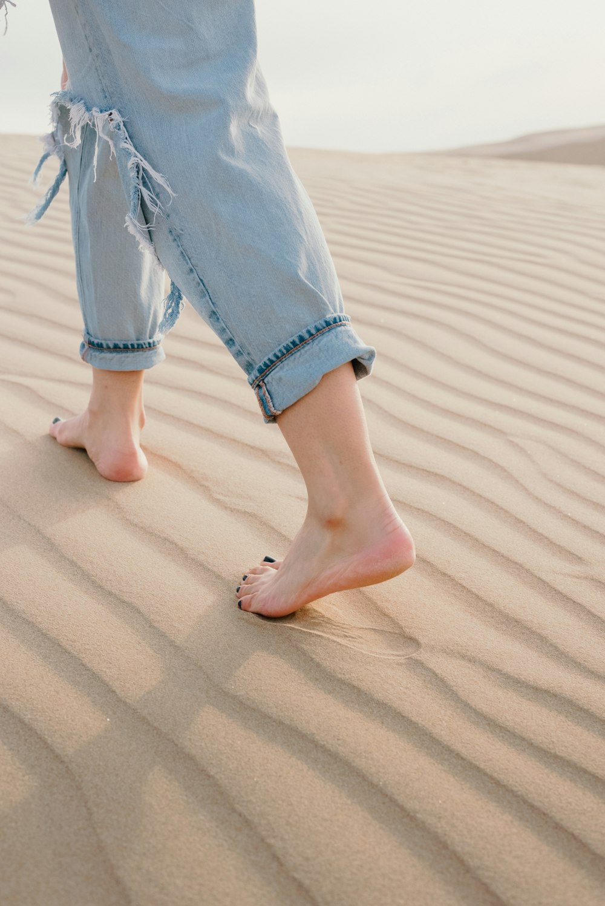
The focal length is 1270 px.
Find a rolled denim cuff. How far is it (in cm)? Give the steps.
Position in the image: (308, 364)
Opposite edges: (256, 395), (357, 334)
Apparent span = sqrt((357 - 256)^2 + (395 - 334)^2) = 118 px
Real span ≈ 14.5 cm
Depth = focal length * real span / apparent span = 1270 * 14.5 / 118 = 156.1 cm
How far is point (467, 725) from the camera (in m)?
1.54
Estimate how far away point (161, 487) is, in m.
1.99
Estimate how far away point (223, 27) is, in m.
1.57
